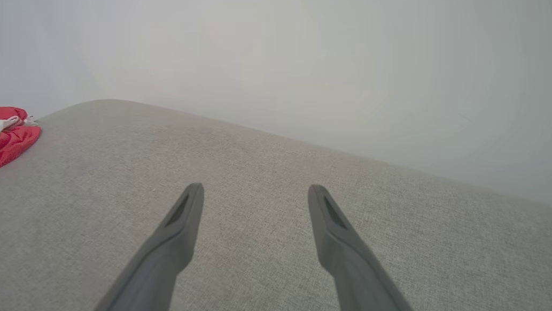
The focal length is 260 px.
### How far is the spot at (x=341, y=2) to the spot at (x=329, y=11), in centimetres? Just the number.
1.9

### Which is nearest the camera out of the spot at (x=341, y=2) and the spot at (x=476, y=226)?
spot at (x=476, y=226)

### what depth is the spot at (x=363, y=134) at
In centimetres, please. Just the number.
46.3

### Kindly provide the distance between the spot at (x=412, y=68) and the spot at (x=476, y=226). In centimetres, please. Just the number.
23.5

